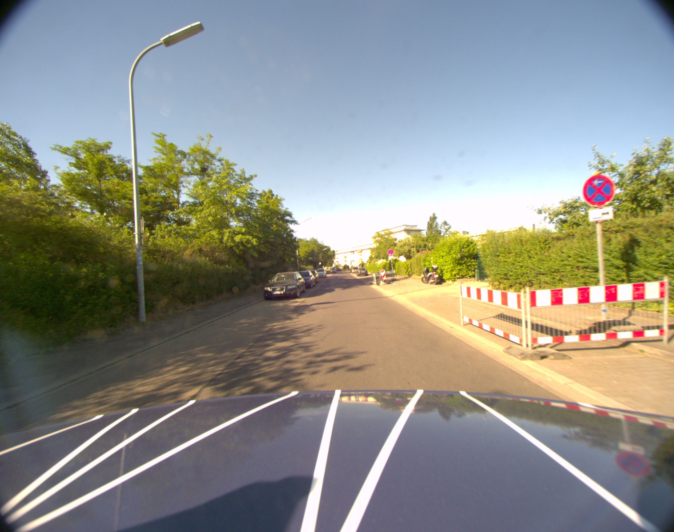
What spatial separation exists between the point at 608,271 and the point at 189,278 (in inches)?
527

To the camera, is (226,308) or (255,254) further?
(255,254)

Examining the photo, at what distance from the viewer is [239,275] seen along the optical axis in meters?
14.9

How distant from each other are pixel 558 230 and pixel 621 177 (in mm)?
2118

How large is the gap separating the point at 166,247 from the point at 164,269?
1.58m

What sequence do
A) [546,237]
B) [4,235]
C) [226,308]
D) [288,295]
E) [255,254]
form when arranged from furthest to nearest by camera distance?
1. [255,254]
2. [288,295]
3. [226,308]
4. [546,237]
5. [4,235]

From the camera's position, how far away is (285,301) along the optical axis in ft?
43.4

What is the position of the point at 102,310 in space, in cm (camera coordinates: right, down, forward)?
(-617, 118, 641)

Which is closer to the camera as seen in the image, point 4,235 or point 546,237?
point 4,235

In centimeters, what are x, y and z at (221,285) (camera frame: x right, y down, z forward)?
(-605, 102, 1277)

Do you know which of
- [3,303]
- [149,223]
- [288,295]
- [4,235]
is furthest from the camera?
[149,223]

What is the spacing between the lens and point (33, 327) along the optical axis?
16.5 ft

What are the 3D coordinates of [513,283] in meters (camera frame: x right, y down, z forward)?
(7.13, 0.73, 9.78)

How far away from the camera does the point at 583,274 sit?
669 cm

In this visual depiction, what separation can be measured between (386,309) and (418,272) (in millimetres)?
13622

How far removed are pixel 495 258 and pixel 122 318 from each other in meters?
13.4

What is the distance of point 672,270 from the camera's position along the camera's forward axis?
4851 mm

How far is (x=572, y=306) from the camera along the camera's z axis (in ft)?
12.8

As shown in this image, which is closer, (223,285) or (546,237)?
(546,237)

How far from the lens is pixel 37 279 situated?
197 inches

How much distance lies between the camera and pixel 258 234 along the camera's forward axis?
19.1 meters

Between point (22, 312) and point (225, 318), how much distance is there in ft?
15.7

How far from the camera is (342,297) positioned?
1279 centimetres
